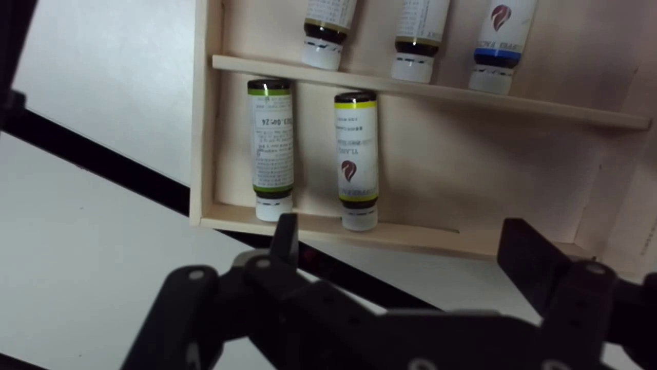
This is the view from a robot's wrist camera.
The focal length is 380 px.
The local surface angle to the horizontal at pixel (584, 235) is 87°.
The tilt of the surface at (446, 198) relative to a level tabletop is 1°.
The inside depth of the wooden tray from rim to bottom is 1.0 inches.
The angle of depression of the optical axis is 72°.
